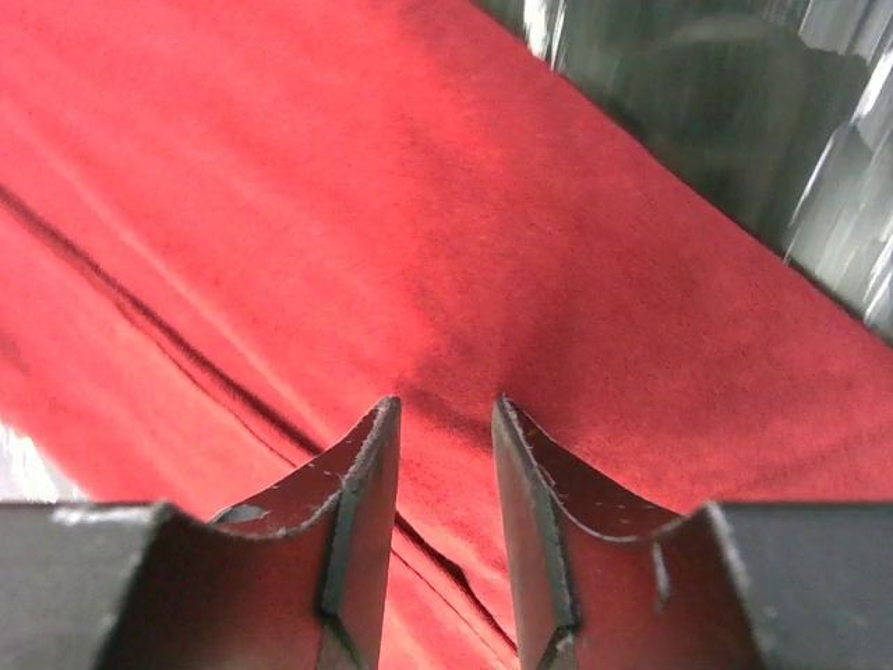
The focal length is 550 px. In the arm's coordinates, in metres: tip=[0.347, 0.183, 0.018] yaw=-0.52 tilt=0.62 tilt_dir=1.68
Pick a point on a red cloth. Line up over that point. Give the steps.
Red cloth: pixel (283, 215)
Spot straight below the gripper: (457, 399)
Error right in the picture: about -0.053 m
Error up in the picture: about 0.049 m
Picture right, in the arm's axes = (cos(yaw), sin(yaw)) = (cos(-0.52), sin(-0.52)) = (0.868, -0.497)
Picture up, in the arm's axes = (-sin(yaw), cos(yaw)) = (0.497, 0.868)
Move = error right * picture right + error up * picture up = -0.053 * (0.868, -0.497) + 0.049 * (0.497, 0.868) = (-0.022, 0.069) m
Target = tip + move = (0.347, 0.183) + (-0.022, 0.069) = (0.325, 0.252) m
Distance to move = sqrt((-0.022)^2 + 0.069^2) = 0.072 m
Lined up to begin with (within 0.02 m)? 0.072 >= 0.02, so no
